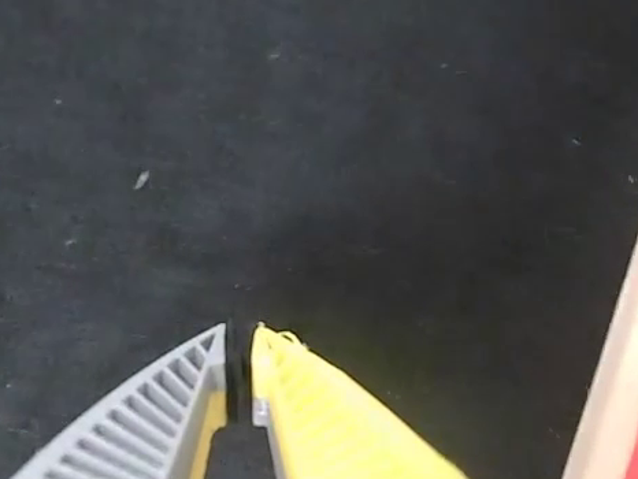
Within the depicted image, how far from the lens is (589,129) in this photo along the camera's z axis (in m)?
0.16

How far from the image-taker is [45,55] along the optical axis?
14.6 centimetres

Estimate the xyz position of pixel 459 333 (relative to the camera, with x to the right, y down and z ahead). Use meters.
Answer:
(0.035, 0.023, 0.159)

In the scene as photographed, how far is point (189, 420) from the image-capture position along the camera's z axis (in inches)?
3.87

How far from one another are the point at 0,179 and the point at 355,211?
86mm

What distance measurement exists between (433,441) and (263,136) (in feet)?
0.29

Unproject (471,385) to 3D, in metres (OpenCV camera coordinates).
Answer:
(0.038, 0.037, 0.160)

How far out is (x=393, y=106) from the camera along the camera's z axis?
0.16 m

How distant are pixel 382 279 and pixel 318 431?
6.4cm

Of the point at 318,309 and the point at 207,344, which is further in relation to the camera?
the point at 318,309

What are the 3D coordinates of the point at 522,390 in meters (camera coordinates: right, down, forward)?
(0.051, 0.038, 0.162)

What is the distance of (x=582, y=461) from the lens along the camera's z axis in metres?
0.16

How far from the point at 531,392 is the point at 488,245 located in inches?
1.52

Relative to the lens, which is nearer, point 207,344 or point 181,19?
point 207,344

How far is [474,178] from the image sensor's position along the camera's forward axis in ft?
0.52

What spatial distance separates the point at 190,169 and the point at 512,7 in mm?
88

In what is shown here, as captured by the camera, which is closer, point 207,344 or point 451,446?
point 207,344

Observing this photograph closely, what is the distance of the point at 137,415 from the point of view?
98 mm

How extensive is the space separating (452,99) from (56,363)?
0.12m

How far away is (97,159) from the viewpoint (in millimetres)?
147

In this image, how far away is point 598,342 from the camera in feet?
0.54
